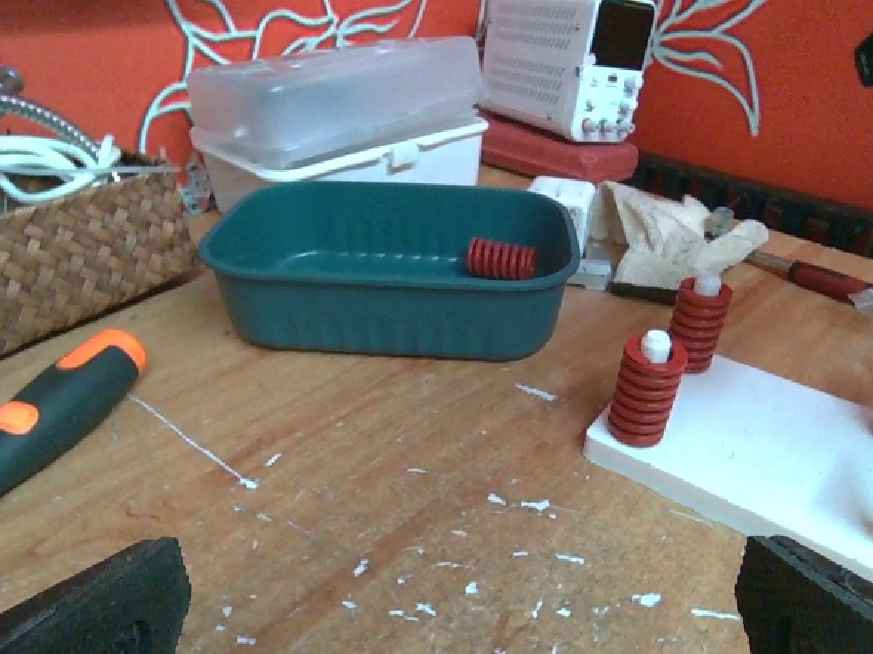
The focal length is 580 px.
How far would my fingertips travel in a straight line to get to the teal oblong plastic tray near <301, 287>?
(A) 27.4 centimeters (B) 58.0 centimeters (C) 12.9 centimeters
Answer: (A) 27.4 centimeters
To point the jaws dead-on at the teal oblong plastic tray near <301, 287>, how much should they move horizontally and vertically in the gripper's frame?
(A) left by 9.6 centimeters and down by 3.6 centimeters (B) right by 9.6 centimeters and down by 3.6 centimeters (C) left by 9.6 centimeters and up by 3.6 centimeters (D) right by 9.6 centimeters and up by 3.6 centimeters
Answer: (A) left by 9.6 centimeters and down by 3.6 centimeters
